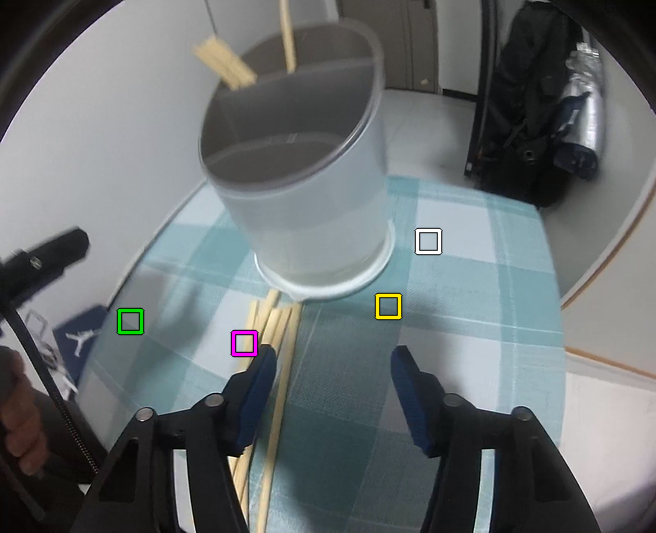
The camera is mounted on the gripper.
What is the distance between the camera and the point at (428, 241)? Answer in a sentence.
Its depth is about 20.8 cm.

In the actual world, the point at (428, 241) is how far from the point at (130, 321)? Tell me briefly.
Looks like 31.0 cm.

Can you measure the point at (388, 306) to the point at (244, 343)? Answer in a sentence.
It's about 10.9 cm.

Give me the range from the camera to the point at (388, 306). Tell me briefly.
Roughly 18.0 cm from the viewpoint.

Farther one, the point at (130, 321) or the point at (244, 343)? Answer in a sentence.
The point at (130, 321) is more distant.

